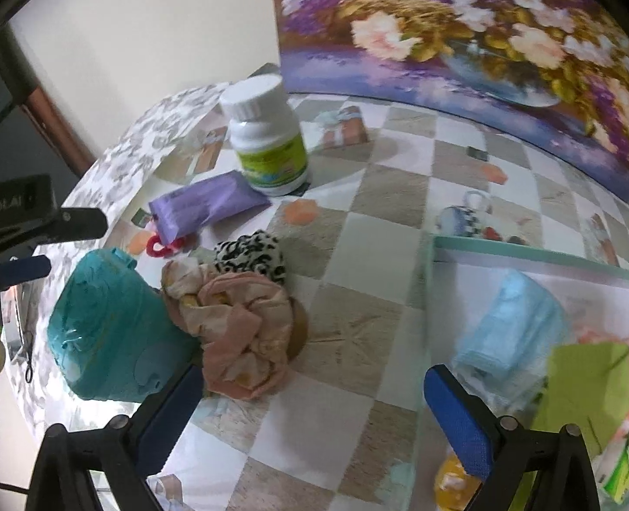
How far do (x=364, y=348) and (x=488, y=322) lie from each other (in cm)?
8.4

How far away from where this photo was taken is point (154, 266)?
0.225 metres

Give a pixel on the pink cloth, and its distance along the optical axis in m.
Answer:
[241,333], 0.134 m

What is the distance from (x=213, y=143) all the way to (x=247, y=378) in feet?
0.965

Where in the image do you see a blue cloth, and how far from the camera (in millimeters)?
[512,328], 124 millimeters

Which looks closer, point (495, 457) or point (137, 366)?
point (495, 457)

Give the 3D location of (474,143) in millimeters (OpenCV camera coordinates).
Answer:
(185, -136, 253)

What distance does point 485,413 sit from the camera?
2.48 inches

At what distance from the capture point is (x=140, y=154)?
0.358 m

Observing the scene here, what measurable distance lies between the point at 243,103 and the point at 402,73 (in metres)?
0.245

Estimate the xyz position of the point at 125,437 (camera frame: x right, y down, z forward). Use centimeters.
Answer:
(-5.5, 5.1, 4.9)

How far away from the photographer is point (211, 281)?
0.141 m

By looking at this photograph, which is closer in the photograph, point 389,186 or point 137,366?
point 137,366

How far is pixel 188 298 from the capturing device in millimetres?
139

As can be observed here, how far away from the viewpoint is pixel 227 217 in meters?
0.240

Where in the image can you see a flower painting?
(460, 49)

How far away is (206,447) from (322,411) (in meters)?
0.087

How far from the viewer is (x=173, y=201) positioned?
21.2cm

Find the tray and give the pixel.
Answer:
(525, 258)

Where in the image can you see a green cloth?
(582, 394)

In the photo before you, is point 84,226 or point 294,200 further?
point 294,200

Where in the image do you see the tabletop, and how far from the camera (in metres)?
(377, 302), 0.179 metres

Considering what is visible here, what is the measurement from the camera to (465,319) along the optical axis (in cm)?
15.8
